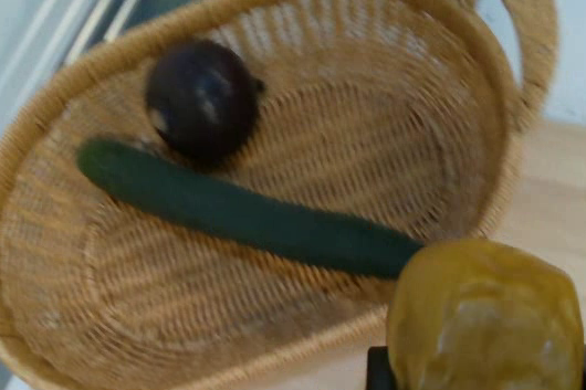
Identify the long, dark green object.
It looks like a cucumber.
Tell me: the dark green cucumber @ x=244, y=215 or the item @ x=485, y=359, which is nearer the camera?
The item @ x=485, y=359
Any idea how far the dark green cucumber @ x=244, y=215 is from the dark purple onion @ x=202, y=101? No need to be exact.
About 8 cm
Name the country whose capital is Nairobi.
Kenya
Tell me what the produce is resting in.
A woven wicker basket
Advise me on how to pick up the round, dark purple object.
Grip it gently around its widest part, since it is smooth and could roll or bruise.
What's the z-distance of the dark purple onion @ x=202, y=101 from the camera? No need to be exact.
About 43 cm
